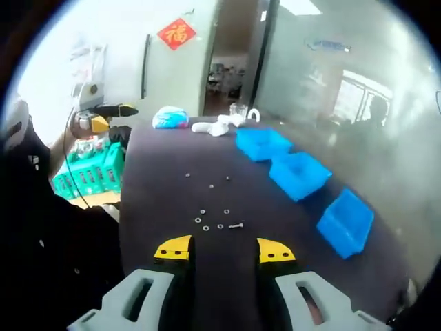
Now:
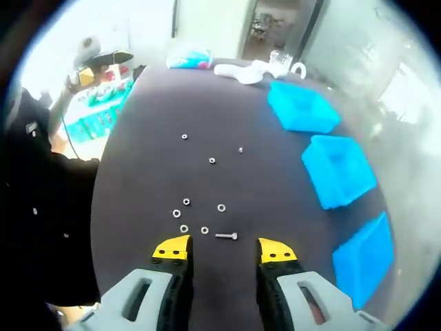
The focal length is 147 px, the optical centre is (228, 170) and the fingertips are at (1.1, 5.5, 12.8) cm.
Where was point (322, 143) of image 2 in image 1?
[281, 161]
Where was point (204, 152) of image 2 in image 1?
[203, 182]
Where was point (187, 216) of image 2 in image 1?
[205, 220]
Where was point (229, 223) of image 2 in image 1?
[235, 219]
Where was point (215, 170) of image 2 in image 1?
[215, 192]
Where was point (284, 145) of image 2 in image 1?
[256, 171]
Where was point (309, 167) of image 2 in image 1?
[276, 179]
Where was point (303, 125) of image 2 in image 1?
[266, 155]
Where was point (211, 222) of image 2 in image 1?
[223, 220]
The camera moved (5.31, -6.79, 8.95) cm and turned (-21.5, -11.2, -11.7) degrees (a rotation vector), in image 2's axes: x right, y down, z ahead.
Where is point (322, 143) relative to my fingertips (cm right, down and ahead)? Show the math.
Same point in image 1: (281, 161)
Lens distortion: too large to triangulate
Estimated depth ≈ 21.7 cm
Right of the camera ≈ 16.8 cm
Down from the camera ≈ -4.7 cm
From the fingertips = (right, down, depth) − fingertips = (16.8, -4.7, 21.7) − (1.1, 5.5, 12.8) = (15.7, -10.2, 8.9) cm
Between the fingers? no
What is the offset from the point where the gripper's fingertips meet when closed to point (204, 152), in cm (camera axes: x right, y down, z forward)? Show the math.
Same point in image 1: (203, 182)
Lens distortion: small
Without the rotation = (203, 182) rotated by (21.5, 11.2, 11.7) degrees = (236, 123)
Parallax in x = 236 − 204 = 32 px
Pixels from centre = 236 − 228 = 8 px
Depth = (focal length × move right − pixels from centre × move ahead) ÷ parallax = (147 × 5.31 − 8 × 8.95) ÷ 32 = (780.57 − 71.6) ÷ 32 = 708.97 ÷ 32 = 22.2 cm
Right of the camera = (x − centre x) × depth ÷ focal length = (204 − 228) × 22.2 ÷ 147 = -3.6 cm
Down from the camera = (y − centre y) × depth ÷ focal length = (152 − 170) × 22.2 ÷ 147 = -2.7 cm
From the fingertips = (right, down, depth) − fingertips = (-3.6, -2.7, 22.2) − (1.1, 5.5, 12.8) = (-4.7, -8.2, 9.4) cm
Between the fingers? no
